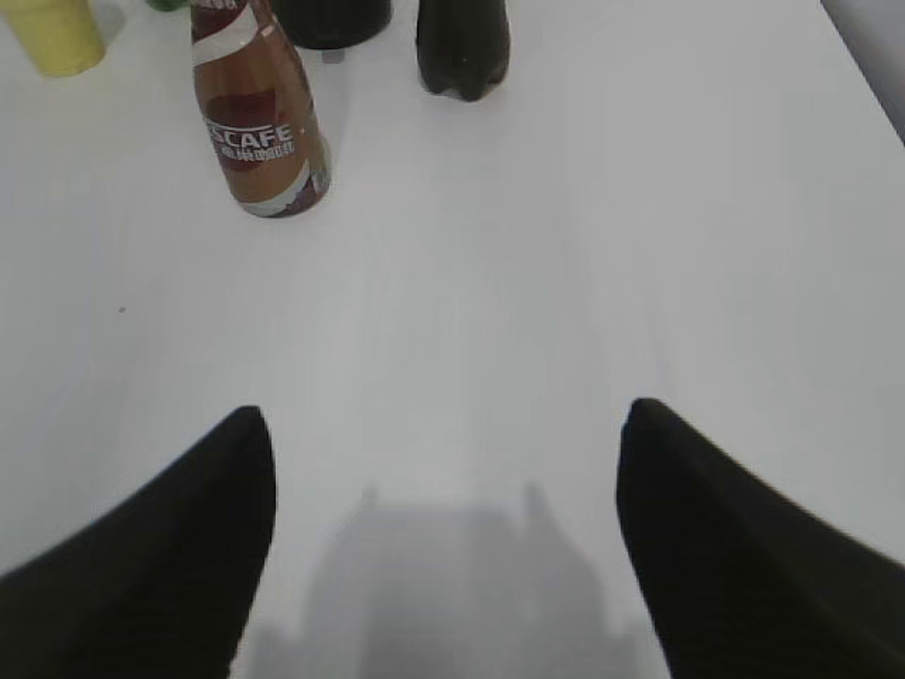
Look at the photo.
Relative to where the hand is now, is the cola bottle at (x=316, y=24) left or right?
I'd say left.
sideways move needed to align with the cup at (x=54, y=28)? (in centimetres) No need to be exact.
Approximately 24 centimetres to the left.
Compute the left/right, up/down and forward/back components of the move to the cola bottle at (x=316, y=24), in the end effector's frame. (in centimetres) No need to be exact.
Go 8 centimetres to the left, 6 centimetres up and 39 centimetres forward.
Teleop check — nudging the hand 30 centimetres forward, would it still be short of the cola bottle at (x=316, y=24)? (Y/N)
Y
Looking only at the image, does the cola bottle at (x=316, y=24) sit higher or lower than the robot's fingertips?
The cola bottle at (x=316, y=24) is higher in the image.
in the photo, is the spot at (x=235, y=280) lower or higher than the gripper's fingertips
In the photo, the spot at (x=235, y=280) appears higher than the gripper's fingertips.
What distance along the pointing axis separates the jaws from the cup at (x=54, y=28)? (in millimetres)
Still 371 millimetres.
